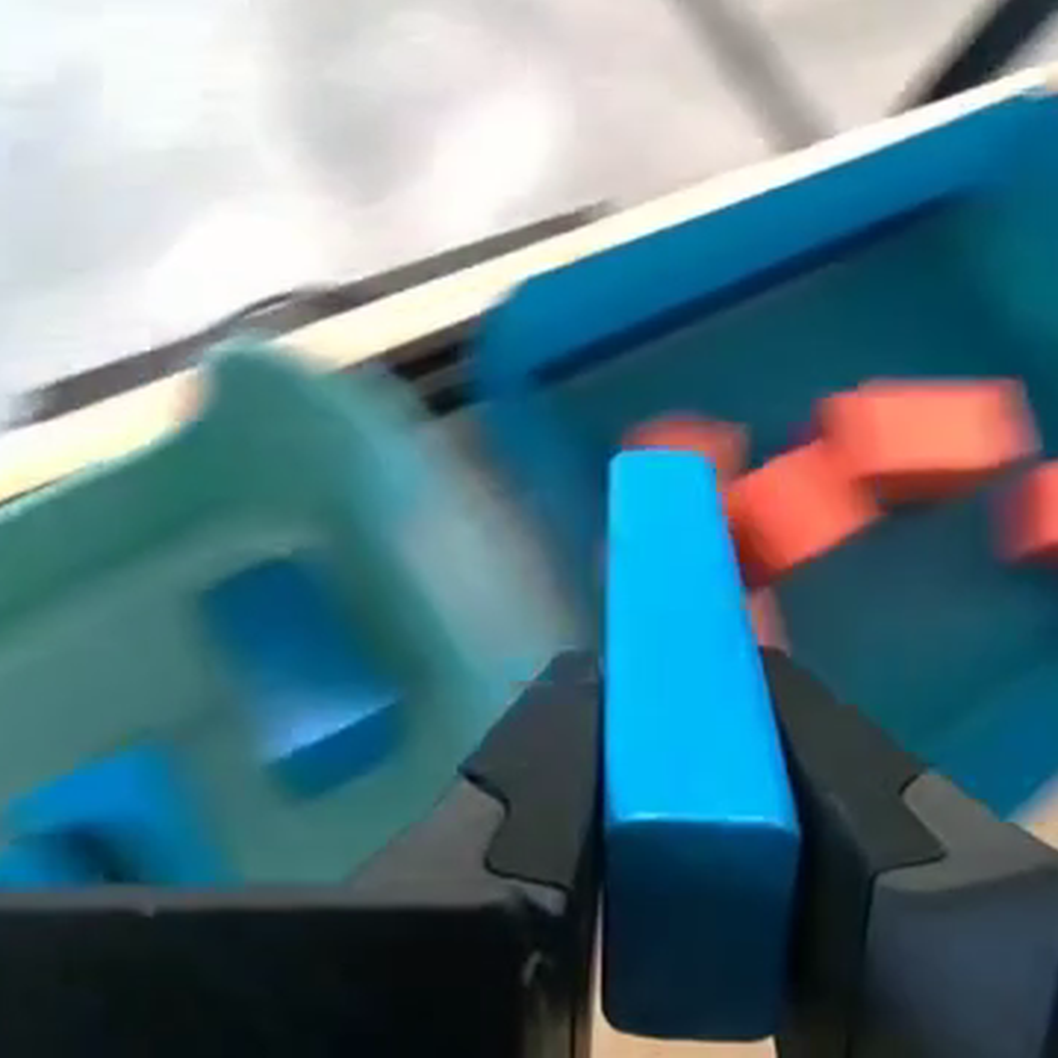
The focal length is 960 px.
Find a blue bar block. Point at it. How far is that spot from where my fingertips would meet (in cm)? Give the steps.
Where the fingertips would meet: pixel (669, 703), depth ≈ 11.0 cm
Blue bar block: pixel (702, 811), depth ≈ 7.1 cm
Ahead = object depth − fingertip depth = 7.1 − 11.0 = -3.9 cm
Right of the fingertips ≈ -0.1 cm
Down from the fingertips ≈ 0.1 cm
Distance = √(ahead² + right² + down²) = √((-3.9)² + (-0.1)² + 0.1²) = 3.9 cm
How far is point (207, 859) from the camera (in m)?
0.245
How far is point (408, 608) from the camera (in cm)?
26.9
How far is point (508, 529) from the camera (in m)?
0.298
